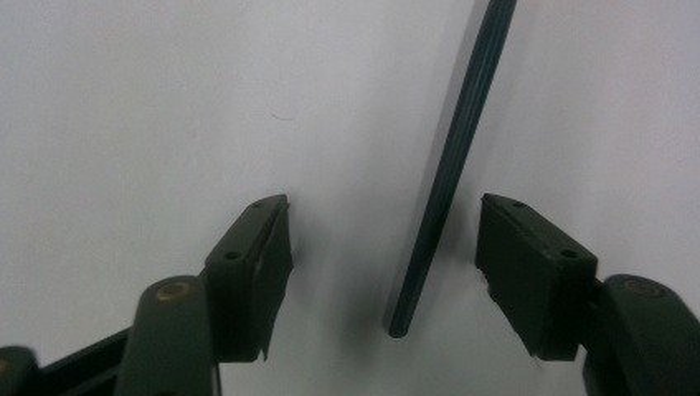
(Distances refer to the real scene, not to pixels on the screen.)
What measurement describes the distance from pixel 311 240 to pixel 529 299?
6.2 cm

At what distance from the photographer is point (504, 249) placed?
0.080m

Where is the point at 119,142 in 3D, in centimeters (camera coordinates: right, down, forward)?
(-7.0, -1.7, 10.8)

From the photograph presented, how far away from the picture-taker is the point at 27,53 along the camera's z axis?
10.7 cm

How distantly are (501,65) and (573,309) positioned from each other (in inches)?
3.02

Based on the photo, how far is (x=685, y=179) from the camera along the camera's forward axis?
0.370ft

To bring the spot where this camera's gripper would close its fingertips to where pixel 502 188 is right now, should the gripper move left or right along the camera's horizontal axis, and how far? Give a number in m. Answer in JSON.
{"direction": "right", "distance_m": 0.038}

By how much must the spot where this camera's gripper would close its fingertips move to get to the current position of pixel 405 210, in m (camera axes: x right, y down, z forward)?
(0.007, -0.004, -0.003)

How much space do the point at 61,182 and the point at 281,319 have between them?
78 mm

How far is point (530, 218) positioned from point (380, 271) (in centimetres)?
4.7

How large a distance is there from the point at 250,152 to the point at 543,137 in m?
0.091

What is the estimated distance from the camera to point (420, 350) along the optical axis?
0.363 feet

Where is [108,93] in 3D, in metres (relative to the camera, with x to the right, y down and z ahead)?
(-0.073, -0.032, 0.108)

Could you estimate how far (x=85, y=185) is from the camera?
0.108m

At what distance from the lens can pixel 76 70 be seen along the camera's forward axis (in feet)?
0.352

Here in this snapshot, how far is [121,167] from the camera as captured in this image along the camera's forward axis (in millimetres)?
108

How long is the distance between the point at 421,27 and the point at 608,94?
0.205 feet

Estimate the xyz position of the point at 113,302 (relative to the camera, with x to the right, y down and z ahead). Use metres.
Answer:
(-0.072, 0.032, 0.108)

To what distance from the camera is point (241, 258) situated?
66 millimetres

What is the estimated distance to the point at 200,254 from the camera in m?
0.109

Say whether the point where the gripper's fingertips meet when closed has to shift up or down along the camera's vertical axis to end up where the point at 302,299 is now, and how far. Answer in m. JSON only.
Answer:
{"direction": "down", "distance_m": 0.024}

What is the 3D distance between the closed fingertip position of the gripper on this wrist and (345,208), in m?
0.012
